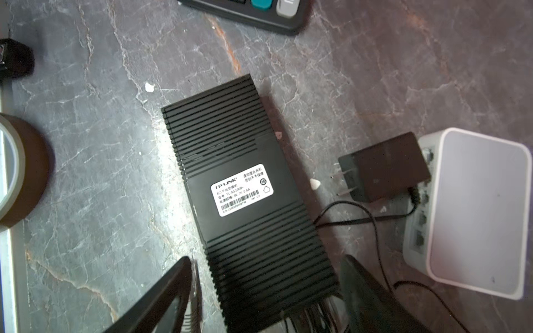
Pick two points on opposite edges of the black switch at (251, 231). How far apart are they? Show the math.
Actual size ≈ 13.7 cm
Opposite edges: (197, 94), (283, 309)
Size in pixels = √((283 − 197)² + (309 − 94)²) = 232 px
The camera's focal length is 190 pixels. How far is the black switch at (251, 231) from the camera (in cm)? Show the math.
Depth = focal length × actual size ÷ size in pixels = 190 × 13.7 ÷ 232 = 11.2 cm
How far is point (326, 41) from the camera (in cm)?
16.7
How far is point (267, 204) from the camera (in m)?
0.118
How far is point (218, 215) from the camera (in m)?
0.117
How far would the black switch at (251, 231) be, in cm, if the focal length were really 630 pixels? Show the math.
Depth = focal length × actual size ÷ size in pixels = 630 × 13.7 ÷ 232 = 37.2 cm
